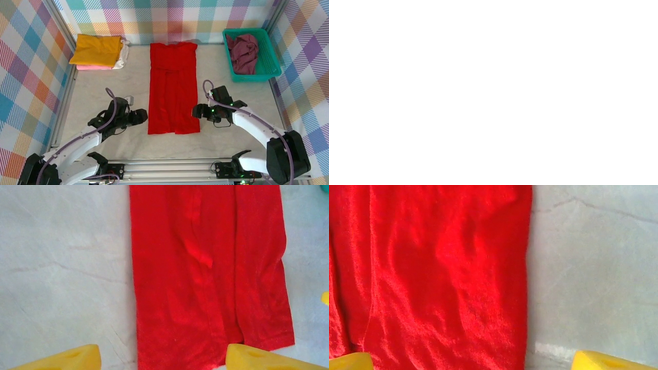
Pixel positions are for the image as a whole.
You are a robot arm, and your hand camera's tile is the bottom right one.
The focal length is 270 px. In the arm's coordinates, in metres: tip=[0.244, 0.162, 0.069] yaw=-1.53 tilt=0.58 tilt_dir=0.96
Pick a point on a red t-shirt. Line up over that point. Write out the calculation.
Red t-shirt: at (410, 252)
Spot straight below the gripper: (516, 322)
Offset right in the image: about -0.070 m
Offset up in the image: about 0.035 m
Image right, in the arm's axes = (cos(yaw), sin(yaw)) = (cos(-1.53), sin(-1.53)) = (0.041, -0.999)
Image up, in the arm's axes = (-sin(yaw), cos(yaw)) = (0.999, 0.041)
Move = offset right * image right + offset up * image up = -0.070 * (0.041, -0.999) + 0.035 * (0.999, 0.041) = (0.032, 0.071) m
New position = tip + move = (0.244, 0.162) + (0.032, 0.071) = (0.276, 0.233) m
Length of the move = sqrt(0.032^2 + 0.071^2) = 0.078 m
Lined up before the move (within 0.02 m)? 0.078 >= 0.02, so no
